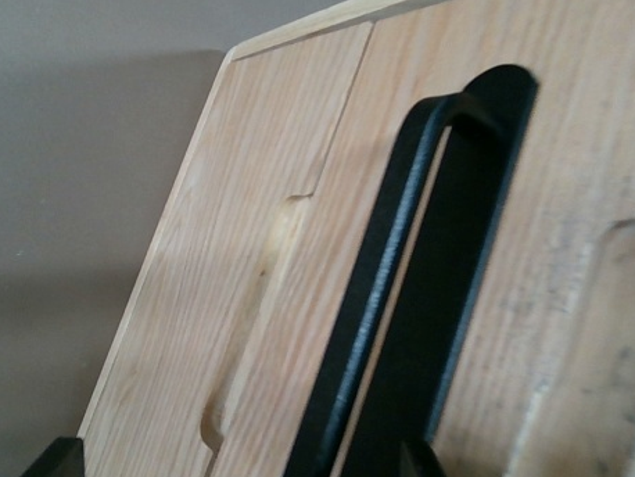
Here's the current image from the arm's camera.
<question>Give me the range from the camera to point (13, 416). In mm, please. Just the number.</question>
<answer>323</answer>
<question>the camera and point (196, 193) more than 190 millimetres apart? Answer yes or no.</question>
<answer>Yes</answer>
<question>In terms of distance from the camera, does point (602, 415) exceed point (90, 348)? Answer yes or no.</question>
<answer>No</answer>
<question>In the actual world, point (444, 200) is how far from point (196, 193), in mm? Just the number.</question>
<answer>200</answer>
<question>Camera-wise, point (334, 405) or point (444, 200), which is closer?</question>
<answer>point (334, 405)</answer>
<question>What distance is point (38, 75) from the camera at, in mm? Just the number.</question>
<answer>314</answer>
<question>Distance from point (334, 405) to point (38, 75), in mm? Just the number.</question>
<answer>282</answer>
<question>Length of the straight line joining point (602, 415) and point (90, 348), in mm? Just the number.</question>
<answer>311</answer>
